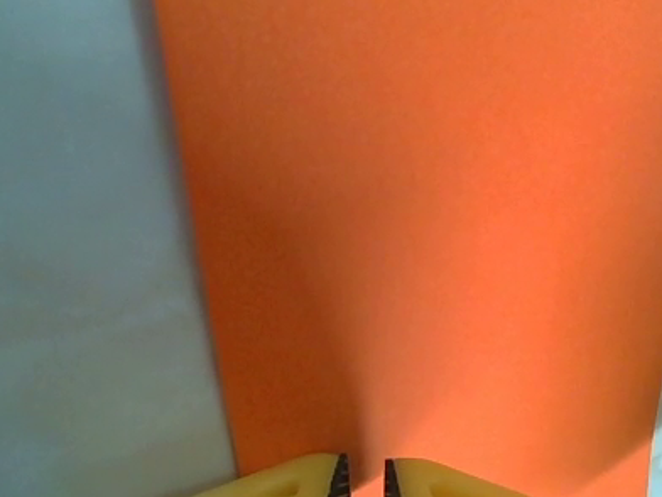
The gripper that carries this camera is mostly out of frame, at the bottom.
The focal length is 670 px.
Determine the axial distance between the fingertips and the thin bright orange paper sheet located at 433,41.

15 mm.

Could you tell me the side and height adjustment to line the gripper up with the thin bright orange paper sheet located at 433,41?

Right: 8 mm and up: 59 mm.

